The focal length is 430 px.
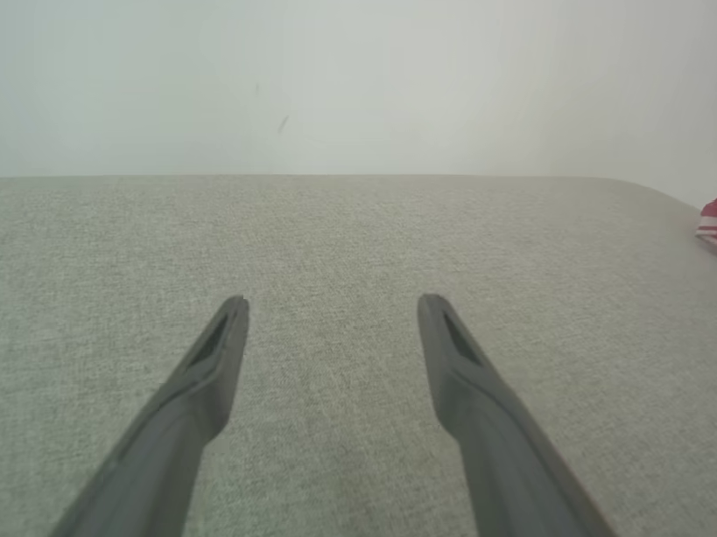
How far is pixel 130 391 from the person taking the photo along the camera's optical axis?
0.130m

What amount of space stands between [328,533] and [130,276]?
0.136 m

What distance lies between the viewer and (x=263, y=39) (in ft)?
1.457

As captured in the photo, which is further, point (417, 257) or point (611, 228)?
point (611, 228)

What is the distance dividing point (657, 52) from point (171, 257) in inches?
31.88

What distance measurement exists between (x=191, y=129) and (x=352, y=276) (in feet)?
1.086

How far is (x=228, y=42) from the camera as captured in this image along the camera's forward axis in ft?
1.410

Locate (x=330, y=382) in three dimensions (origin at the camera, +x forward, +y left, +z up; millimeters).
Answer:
(154, 10, -42)

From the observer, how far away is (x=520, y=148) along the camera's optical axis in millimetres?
678

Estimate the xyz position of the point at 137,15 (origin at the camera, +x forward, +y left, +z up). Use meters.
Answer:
(0.383, 0.203, 0.234)

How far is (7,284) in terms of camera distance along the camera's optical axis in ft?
0.517

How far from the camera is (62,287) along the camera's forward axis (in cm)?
16.4

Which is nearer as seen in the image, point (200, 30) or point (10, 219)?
point (10, 219)

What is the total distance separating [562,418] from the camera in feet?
0.553

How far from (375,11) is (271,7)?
117 mm

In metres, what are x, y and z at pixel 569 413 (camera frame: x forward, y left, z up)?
(0.172, -0.085, -0.059)

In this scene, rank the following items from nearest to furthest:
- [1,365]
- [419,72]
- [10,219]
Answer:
1. [1,365]
2. [10,219]
3. [419,72]

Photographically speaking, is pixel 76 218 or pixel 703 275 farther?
pixel 703 275

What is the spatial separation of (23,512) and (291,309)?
0.116 metres

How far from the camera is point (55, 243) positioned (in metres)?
0.190

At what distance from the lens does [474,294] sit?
0.775ft

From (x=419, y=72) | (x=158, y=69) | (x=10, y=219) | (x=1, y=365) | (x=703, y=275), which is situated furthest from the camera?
(x=419, y=72)

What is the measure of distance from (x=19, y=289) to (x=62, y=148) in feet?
1.064
